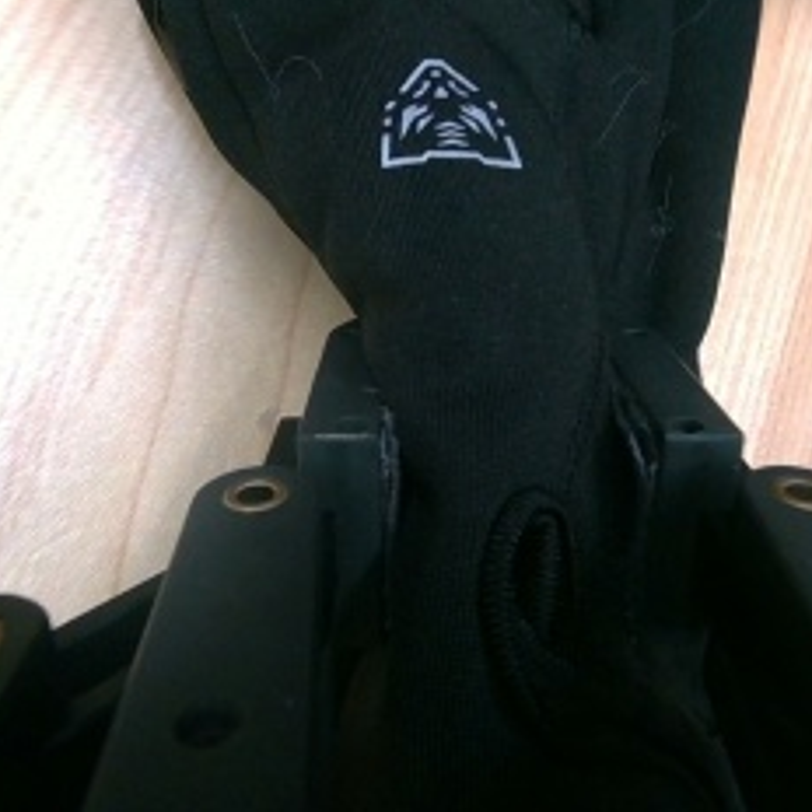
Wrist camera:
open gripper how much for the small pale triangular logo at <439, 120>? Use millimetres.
14 mm
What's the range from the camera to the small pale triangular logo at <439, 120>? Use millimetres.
90 mm
